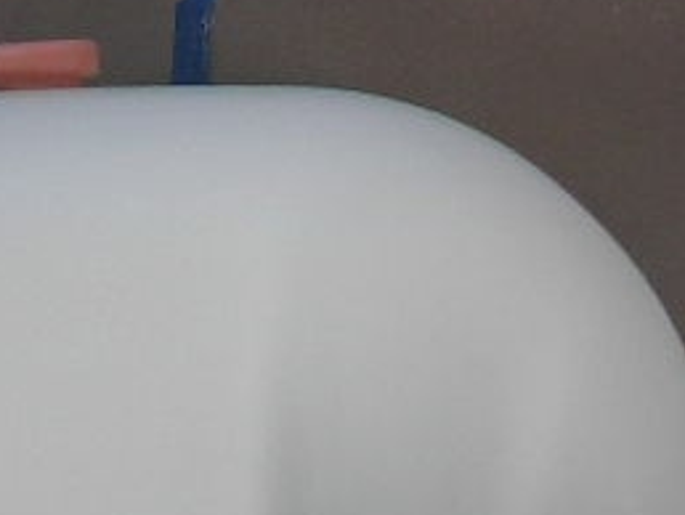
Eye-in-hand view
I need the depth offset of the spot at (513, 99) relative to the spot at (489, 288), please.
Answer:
17 cm more distance.
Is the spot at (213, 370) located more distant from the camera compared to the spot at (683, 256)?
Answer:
no
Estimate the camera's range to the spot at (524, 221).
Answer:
About 16 cm from the camera.
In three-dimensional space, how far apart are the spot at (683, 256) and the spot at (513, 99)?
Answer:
Approximately 6 cm.
